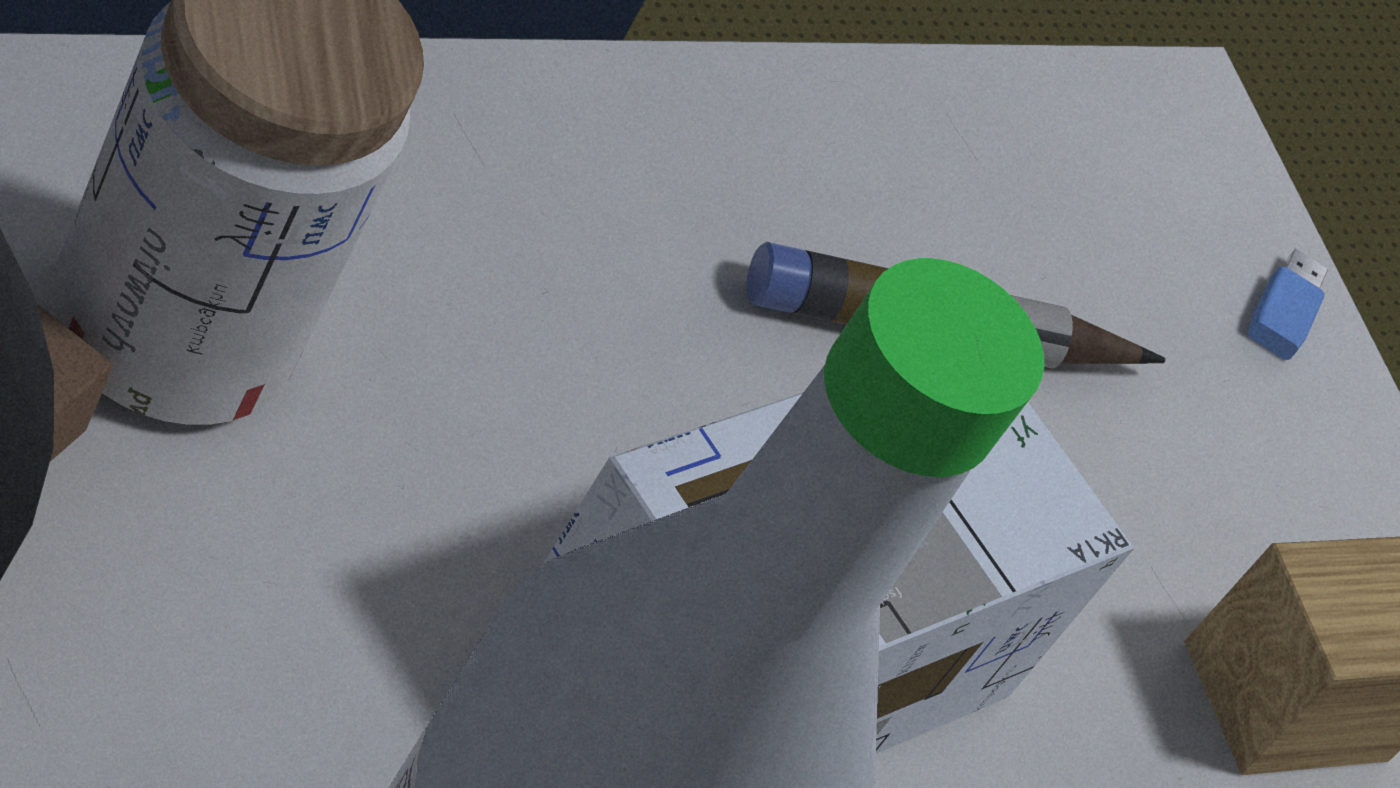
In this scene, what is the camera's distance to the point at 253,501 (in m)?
0.838

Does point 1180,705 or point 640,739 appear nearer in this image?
point 640,739

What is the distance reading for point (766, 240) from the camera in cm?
96.1

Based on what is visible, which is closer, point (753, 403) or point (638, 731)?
point (638, 731)

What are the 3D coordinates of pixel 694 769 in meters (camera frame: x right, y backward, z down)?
(-0.001, -0.573, 0.063)

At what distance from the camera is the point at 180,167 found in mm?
772

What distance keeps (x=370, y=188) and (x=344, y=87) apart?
29 millimetres

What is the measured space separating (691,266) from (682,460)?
15.1 cm

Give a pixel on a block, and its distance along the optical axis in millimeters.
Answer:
(1307, 656), 882 millimeters

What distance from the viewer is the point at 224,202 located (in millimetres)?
774

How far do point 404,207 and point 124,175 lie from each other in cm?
13.7

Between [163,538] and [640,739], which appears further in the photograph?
[163,538]

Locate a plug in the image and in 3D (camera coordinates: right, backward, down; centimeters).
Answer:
(1289, 305), at (17.6, -101.7, -2.6)

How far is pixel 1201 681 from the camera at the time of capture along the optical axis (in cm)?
92.2

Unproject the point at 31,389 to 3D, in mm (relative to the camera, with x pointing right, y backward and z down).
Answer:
(-74, -377, -1)

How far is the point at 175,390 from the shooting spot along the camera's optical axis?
2.707 feet

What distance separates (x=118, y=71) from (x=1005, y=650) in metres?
0.280

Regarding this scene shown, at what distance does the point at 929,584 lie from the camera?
807 millimetres

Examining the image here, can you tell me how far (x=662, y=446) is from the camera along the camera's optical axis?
80.1 centimetres
